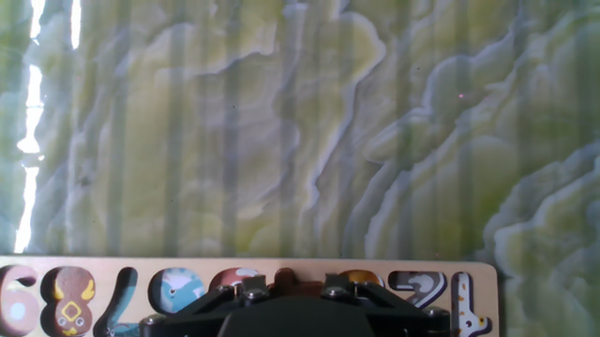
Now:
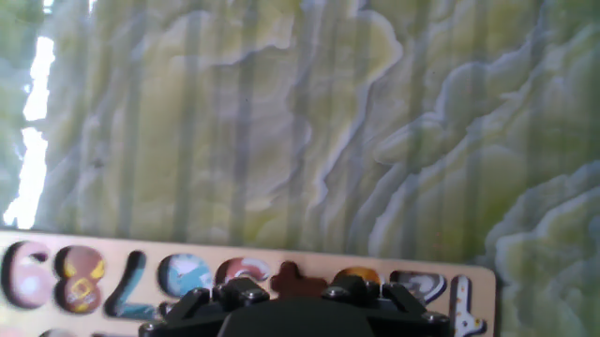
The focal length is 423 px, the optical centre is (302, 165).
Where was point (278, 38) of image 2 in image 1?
[262, 45]
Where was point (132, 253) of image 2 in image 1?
[123, 270]
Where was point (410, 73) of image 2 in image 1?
[394, 71]
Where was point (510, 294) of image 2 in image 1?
[513, 287]
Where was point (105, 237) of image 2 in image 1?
[94, 255]
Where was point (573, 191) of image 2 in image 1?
[568, 178]
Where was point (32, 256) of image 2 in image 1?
[19, 280]
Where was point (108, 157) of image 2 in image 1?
[95, 174]
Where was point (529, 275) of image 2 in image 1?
[531, 267]
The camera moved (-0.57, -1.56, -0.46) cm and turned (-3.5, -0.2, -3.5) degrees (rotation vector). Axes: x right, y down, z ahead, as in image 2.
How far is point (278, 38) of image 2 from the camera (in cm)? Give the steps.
Match in image 1: (262, 45)
Lens distortion: small
With the camera's turn undone = (262, 45) rotated by (3.5, 0.2, 3.5) degrees = (271, 14)
Shift in y = 14 - 38 = -24 px
Pixels from centre = 14 - 165 = -151 px
Depth = (focal length * move down - pixels from centre * move ahead) / shift = (423 * (-1.56) - (-151) * (-0.46)) / (-24) = (-659.88 - 69.46) / (-24) = -729.34 / (-24) = 30.4 cm
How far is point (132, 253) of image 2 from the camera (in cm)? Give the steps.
Match in image 1: (123, 270)
Lens distortion: small
With the camera's turn undone = (123, 270) rotated by (3.5, 0.2, 3.5) degrees = (122, 232)
Shift in y = 232 - 253 = -21 px
Pixels from centre = 232 - 165 = 67 px
Depth = (focal length * move down - pixels from centre * move ahead) / shift = (423 * (-1.56) - 67 * (-0.46)) / (-21) = (-659.88 - (-30.82)) / (-21) = -629.06 / (-21) = 30.0 cm
